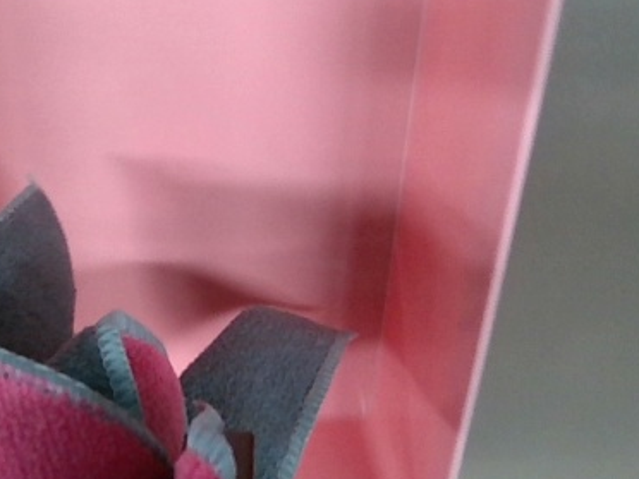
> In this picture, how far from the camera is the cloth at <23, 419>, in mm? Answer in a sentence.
It's roughly 137 mm from the lens.
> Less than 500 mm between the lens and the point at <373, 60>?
yes
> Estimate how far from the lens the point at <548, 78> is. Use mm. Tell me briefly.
Somewhere near 307 mm.
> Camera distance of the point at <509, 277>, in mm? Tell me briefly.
355 mm or so.
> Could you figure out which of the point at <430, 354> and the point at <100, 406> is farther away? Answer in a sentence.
The point at <430, 354> is the more distant one.
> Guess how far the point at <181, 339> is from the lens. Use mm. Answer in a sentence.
It's 349 mm away.
